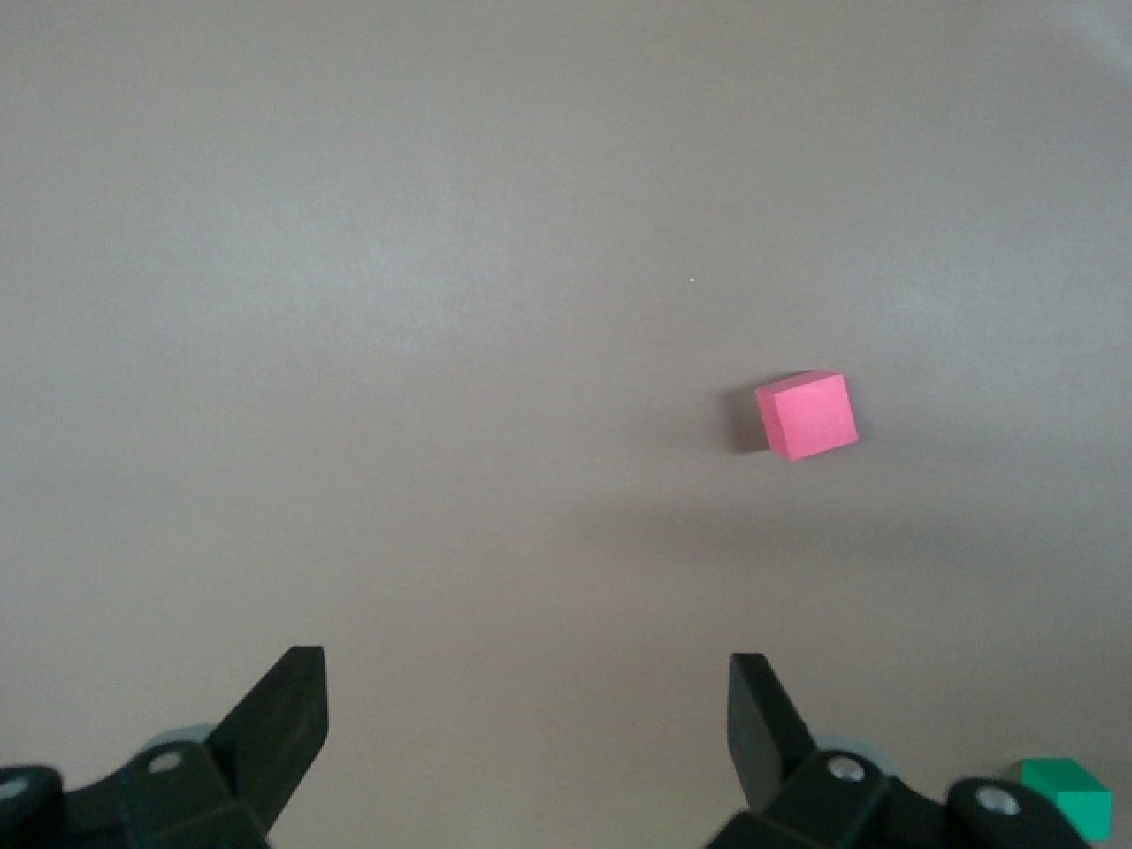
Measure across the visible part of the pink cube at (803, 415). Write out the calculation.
Real size ≈ 7.0 cm
Endpoints: (766, 425), (849, 403)
Apparent size = sqrt((849 - 766)^2 + (425 - 403)^2) = 86 px
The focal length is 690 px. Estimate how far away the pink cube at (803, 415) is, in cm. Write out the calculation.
Depth = focal length * real size / apparent size = 690 * 7.0 / 86 = 56.2 cm
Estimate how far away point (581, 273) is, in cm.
61.3
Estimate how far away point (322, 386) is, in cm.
62.7
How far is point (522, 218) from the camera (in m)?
0.607
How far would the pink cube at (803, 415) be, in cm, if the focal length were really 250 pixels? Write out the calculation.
Depth = focal length * real size / apparent size = 250 * 7.0 / 86 = 20.3 cm
